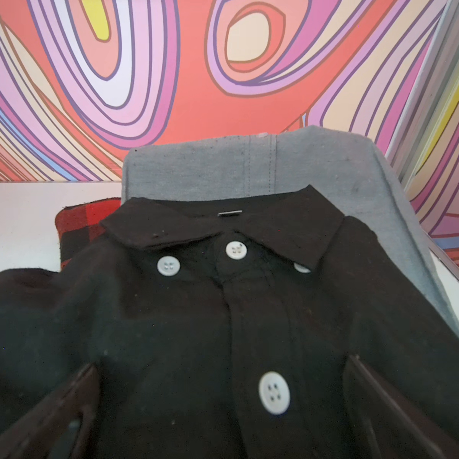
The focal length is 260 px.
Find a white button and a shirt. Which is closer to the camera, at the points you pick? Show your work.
White button: pixel (273, 384), depth ≈ 9.5 cm
Shirt: pixel (209, 298), depth ≈ 12.5 cm
Depths: 9.5 < 12.5
Closer to the camera: white button
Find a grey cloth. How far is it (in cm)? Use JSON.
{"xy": [237, 166], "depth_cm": 23.9}
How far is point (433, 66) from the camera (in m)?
0.355
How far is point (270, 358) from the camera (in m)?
0.101
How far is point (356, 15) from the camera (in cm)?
33.7
